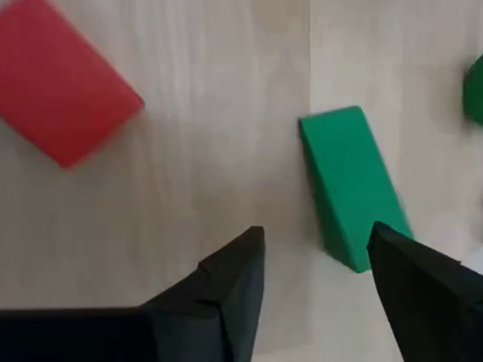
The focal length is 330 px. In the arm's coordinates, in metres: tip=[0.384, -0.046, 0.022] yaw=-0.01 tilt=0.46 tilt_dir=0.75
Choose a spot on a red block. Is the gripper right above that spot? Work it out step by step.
Red block: pixel (50, 95)
Going straight down, the gripper lands at: (288, 223)
Gap right in the picture: about -0.077 m
Gap up in the picture: about 0.042 m
Picture right, in the arm's axes = (cos(yaw), sin(yaw)) = (cos(-0.01), sin(-0.01)) = (1.000, -0.010)
Picture up, in the arm's axes = (-sin(yaw), cos(yaw)) = (0.010, 1.000)
Move = gap right * picture right + gap up * picture up = -0.077 * (1.000, -0.010) + 0.042 * (0.010, 1.000) = (-0.077, 0.043) m
Target = tip + move = (0.384, -0.046) + (-0.077, 0.043) = (0.307, -0.003) m
Length of the move = sqrt((-0.077)^2 + 0.043^2) = 0.088 m
Lined up (within 0.02 m)? 0.088 >= 0.02, so no
